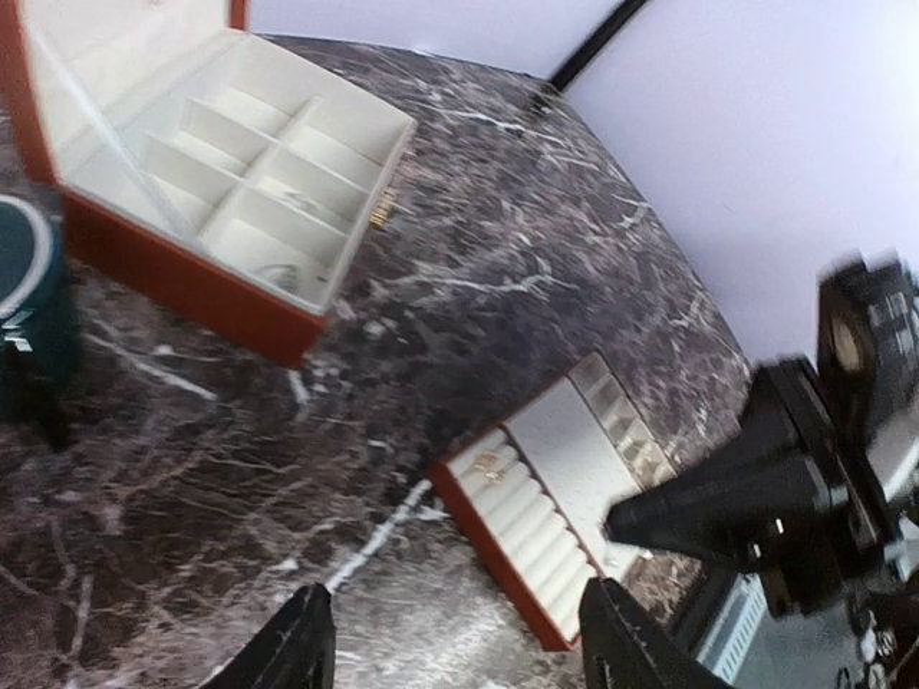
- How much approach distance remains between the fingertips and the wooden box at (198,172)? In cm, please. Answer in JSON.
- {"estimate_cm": 24.5}
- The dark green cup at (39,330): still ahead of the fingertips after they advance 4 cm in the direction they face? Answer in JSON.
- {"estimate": true}
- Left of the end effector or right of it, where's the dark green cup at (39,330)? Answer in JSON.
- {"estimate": "left"}
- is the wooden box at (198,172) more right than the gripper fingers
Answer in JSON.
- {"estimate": false}
